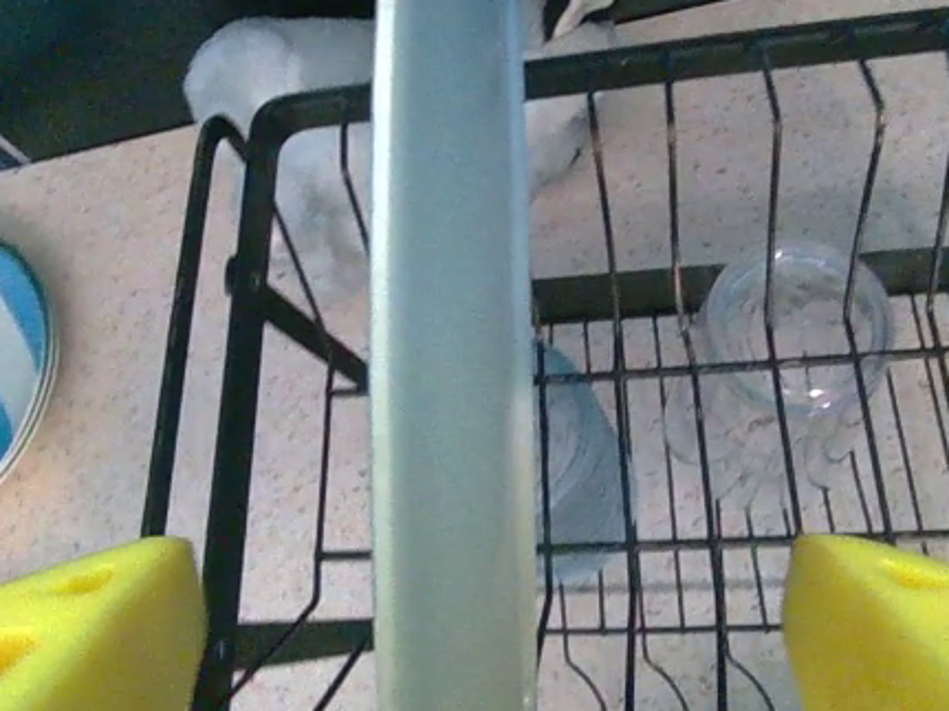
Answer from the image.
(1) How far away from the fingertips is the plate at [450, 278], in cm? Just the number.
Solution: 3.8
